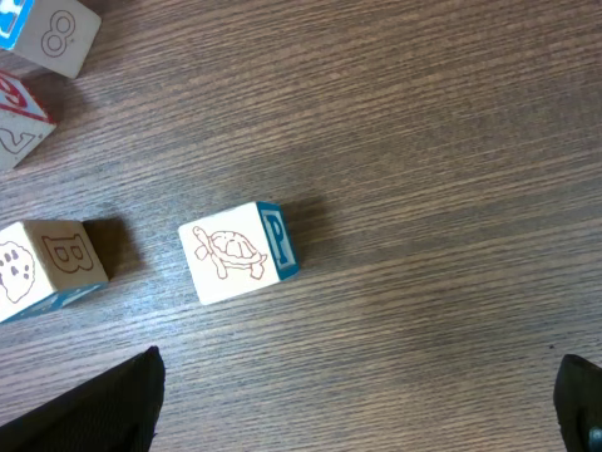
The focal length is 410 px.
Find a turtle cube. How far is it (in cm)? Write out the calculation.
Location: (236, 242)
Opposite edges: (226, 211), (251, 290)
Span in the image = √((251 - 226)² + (290 - 211)²) = 83 px
Actual span ≈ 2.9 cm
Distance = focal length · actual span / span in the image = 410 · 2.9 / 83 = 14.3 cm
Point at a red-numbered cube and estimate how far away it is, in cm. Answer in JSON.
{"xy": [8, 123], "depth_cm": 16.2}
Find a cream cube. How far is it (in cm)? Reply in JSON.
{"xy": [44, 29], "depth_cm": 15.8}
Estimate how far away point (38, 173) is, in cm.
18.2
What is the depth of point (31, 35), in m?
0.155
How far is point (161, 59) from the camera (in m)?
0.176
